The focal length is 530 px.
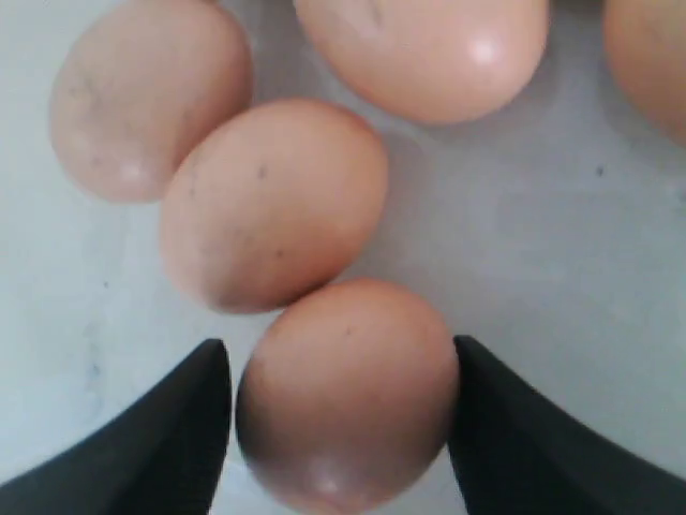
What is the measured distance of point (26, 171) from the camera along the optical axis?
20.2 cm

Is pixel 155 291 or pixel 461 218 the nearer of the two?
pixel 461 218

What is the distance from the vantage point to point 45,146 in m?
0.20

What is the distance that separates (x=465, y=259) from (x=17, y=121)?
177 millimetres

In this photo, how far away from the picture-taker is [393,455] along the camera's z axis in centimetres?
9.2

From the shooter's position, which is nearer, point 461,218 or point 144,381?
point 461,218

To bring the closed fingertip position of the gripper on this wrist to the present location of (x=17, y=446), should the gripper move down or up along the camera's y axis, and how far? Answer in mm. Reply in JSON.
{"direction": "down", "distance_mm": 54}

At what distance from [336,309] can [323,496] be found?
32 mm

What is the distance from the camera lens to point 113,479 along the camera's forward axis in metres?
0.07

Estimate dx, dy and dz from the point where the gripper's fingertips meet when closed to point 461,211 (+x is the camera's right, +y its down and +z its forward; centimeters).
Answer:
(3.0, -3.8, 1.1)

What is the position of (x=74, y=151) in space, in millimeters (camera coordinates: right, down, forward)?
(-62, -19, 123)

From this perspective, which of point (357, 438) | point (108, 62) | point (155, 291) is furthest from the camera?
point (155, 291)

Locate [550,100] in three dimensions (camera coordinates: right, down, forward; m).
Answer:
(0.048, -0.031, 0.121)

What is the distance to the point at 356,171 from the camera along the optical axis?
0.350ft

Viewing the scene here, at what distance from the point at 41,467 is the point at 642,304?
11.5 centimetres

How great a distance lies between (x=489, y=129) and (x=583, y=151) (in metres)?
0.02

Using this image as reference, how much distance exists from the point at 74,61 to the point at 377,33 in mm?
73

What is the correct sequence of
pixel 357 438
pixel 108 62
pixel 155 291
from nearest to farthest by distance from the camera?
pixel 357 438
pixel 108 62
pixel 155 291

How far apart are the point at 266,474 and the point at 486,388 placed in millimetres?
43

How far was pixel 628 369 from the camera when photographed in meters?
0.12

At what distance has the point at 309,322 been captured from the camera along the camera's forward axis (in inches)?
3.92

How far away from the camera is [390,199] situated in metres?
0.14

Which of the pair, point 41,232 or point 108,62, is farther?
point 41,232

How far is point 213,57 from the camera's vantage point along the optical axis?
4.64 inches

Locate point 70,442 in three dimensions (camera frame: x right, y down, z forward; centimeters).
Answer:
(-10.2, 7.8, 20.1)

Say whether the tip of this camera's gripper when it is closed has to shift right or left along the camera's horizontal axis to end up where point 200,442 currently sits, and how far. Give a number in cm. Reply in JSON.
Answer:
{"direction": "left", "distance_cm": 2.5}

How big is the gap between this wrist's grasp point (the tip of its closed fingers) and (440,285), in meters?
0.04
